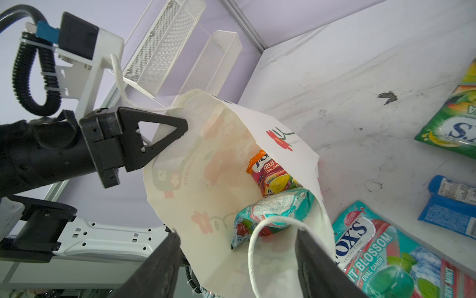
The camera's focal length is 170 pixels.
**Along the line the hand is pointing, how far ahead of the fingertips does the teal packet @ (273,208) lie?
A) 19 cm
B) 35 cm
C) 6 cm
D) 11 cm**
D)

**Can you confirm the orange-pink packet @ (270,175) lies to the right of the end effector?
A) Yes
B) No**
A)

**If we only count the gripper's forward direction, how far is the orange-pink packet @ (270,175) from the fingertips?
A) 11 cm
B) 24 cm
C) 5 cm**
B)

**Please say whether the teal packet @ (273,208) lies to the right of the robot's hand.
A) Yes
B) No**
A)

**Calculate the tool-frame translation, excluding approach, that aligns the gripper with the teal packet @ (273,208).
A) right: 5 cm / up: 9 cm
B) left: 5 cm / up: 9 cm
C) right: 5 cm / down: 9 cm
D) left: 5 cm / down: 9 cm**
C)

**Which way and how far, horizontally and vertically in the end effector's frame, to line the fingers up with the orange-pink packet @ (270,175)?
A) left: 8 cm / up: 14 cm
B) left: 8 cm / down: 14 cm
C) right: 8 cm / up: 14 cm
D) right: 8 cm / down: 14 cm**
D)

